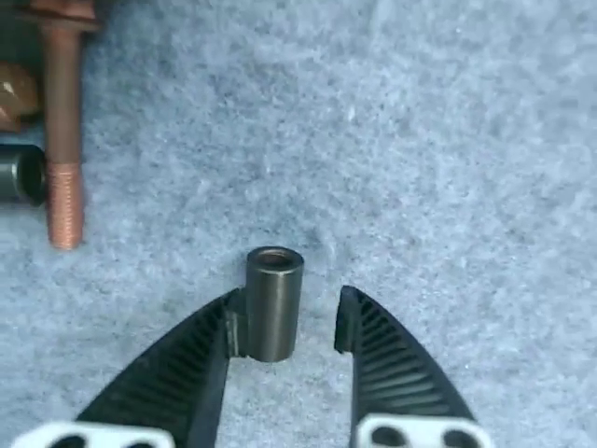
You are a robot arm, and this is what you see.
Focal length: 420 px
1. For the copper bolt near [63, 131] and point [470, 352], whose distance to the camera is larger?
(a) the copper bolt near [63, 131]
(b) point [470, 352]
b
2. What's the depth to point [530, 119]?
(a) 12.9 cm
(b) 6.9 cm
a
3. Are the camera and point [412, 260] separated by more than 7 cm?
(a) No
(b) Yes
b
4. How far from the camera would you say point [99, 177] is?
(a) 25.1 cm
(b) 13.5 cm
b
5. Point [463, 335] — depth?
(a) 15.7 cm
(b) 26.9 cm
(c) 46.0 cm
a
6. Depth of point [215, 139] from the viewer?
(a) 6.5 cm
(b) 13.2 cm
b
